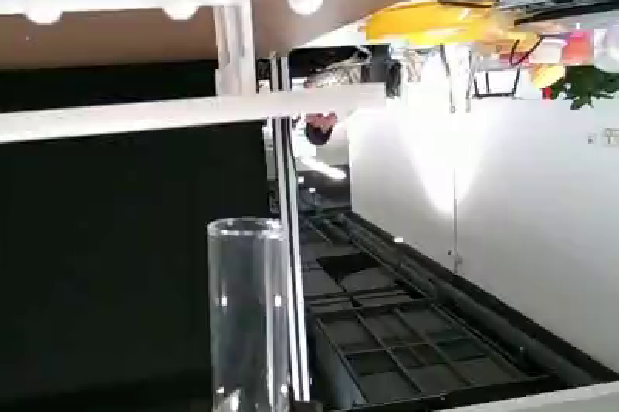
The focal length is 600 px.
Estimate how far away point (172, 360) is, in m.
1.417
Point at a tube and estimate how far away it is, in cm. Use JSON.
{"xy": [249, 314], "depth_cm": 13.9}
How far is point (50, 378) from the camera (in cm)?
137.4
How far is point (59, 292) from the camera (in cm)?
134.6
